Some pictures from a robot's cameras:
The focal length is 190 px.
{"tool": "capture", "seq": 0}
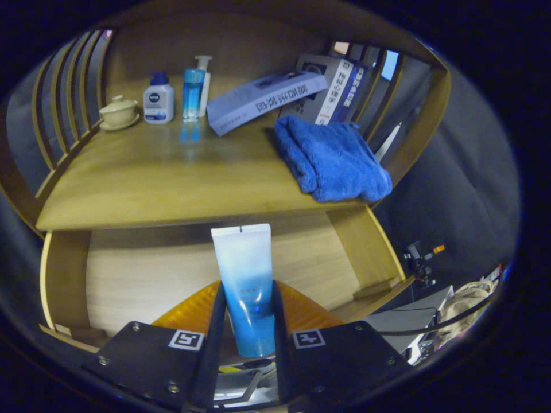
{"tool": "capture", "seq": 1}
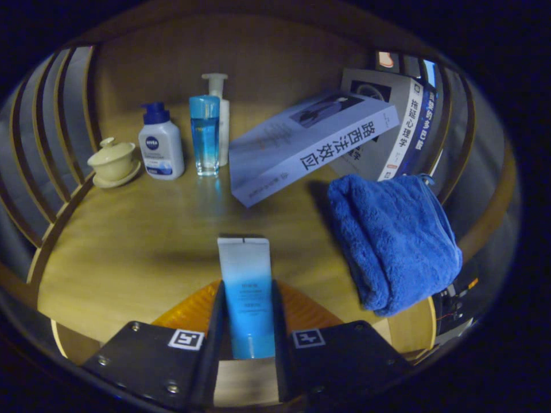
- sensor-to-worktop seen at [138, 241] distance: 16 cm.
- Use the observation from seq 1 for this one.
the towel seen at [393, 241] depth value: 14 cm.
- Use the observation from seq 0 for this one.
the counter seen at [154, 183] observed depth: 20 cm.
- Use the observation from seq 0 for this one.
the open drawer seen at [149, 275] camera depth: 22 cm.
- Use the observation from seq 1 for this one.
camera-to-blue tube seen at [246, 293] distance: 12 cm.
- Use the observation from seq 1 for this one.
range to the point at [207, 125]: 22 cm.
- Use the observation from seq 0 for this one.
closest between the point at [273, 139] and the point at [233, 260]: The point at [233, 260].
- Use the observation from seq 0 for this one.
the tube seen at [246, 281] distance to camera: 12 cm.
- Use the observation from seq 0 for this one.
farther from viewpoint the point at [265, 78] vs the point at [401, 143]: The point at [265, 78].
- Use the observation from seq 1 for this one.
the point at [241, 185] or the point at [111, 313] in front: The point at [111, 313].
